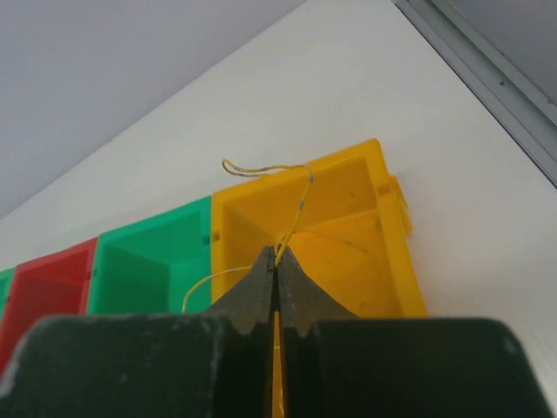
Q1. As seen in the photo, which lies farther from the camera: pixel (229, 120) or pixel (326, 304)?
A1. pixel (229, 120)

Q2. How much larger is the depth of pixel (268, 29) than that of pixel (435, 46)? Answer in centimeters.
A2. roughly 11.1 cm

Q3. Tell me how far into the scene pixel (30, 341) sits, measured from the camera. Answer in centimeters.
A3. roughly 3.3 cm

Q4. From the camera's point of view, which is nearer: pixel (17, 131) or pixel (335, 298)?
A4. pixel (335, 298)

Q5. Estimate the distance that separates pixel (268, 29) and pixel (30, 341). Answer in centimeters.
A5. roughly 45.5 cm

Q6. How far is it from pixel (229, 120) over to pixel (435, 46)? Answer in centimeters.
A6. roughly 22.0 cm

